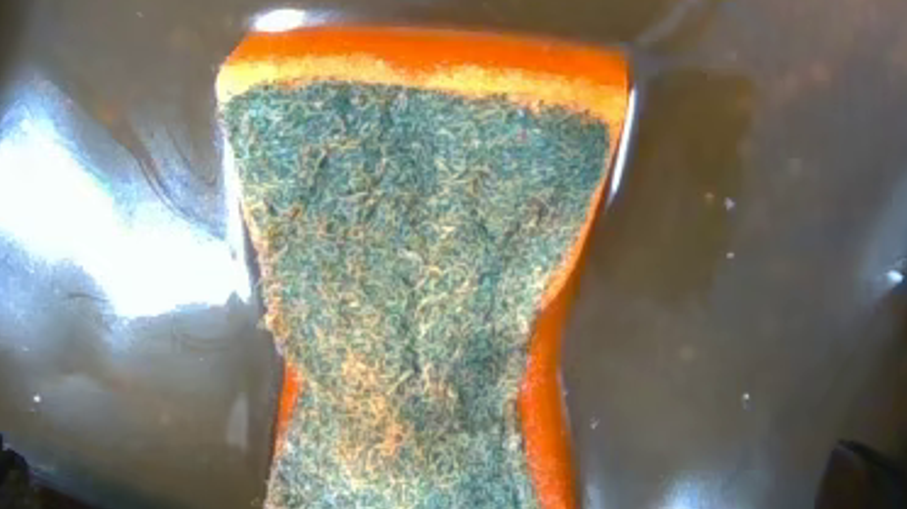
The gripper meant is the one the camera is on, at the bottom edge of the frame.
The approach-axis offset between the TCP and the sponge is 25 mm.
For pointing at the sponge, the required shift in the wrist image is up.
